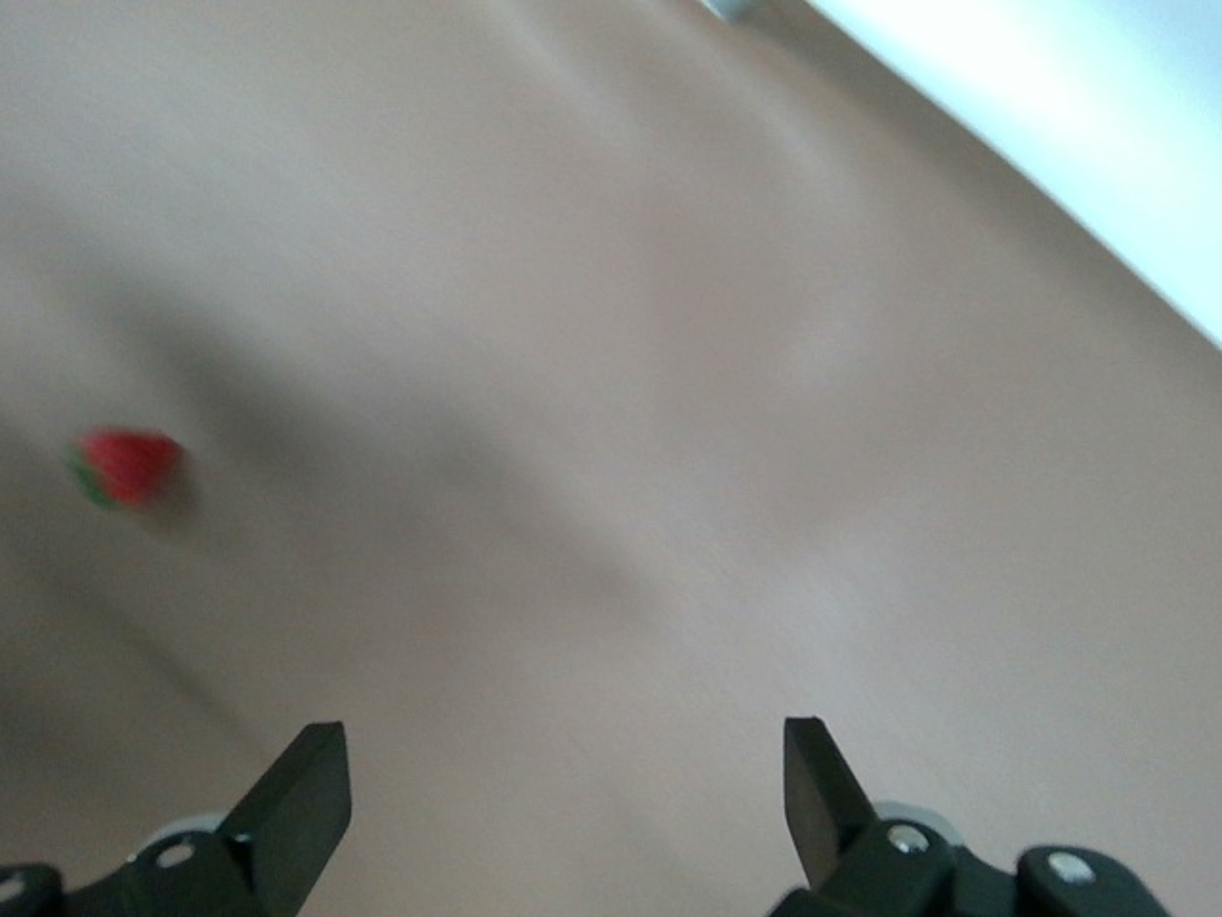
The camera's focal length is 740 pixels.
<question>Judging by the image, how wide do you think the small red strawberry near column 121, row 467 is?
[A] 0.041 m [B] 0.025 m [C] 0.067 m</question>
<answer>A</answer>
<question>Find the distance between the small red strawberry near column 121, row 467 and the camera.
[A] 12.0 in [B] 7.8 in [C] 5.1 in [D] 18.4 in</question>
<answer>A</answer>
